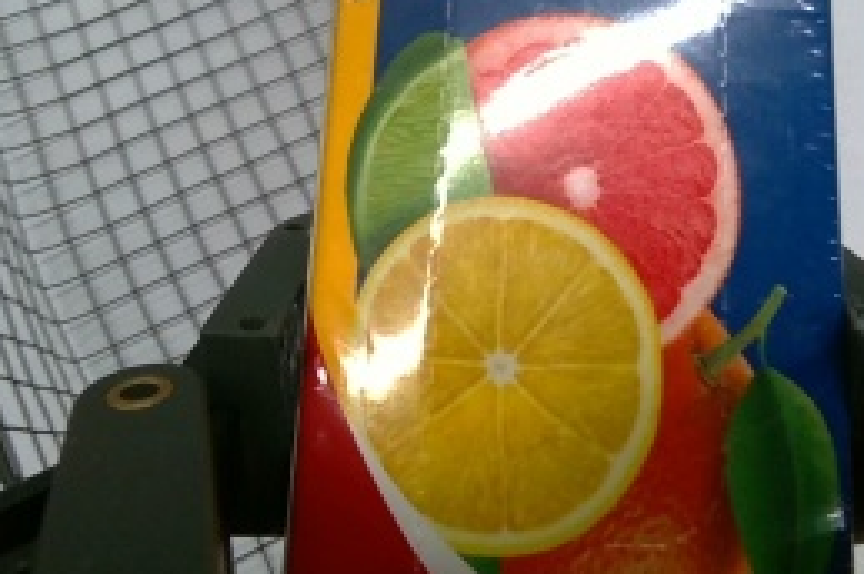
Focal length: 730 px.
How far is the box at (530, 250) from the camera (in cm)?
7.5
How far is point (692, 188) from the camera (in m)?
0.075
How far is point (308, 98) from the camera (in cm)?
27.1
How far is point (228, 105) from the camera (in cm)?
27.0
